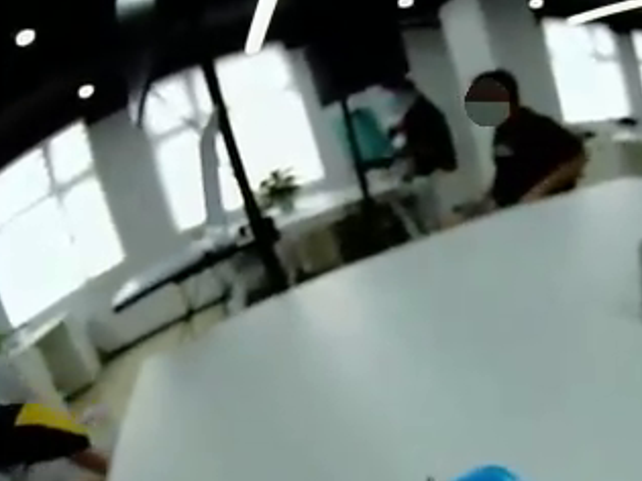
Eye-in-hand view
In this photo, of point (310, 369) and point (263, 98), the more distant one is point (263, 98).
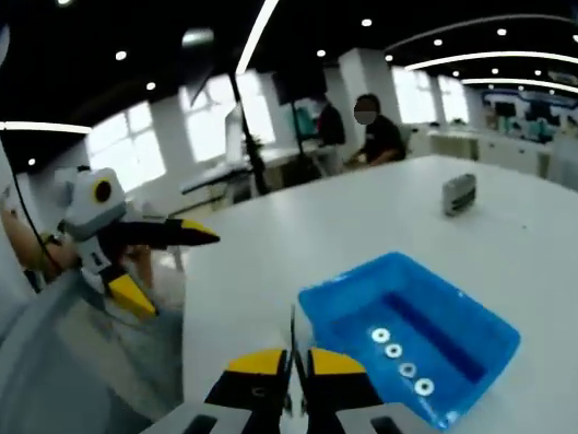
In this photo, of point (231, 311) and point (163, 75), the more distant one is point (163, 75).
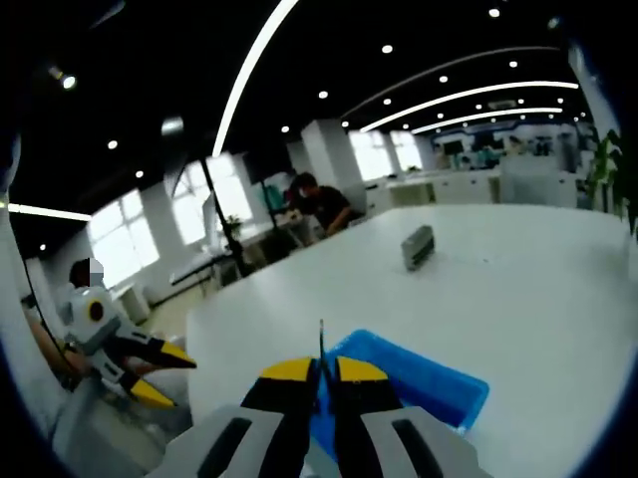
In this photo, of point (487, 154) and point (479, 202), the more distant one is point (487, 154).
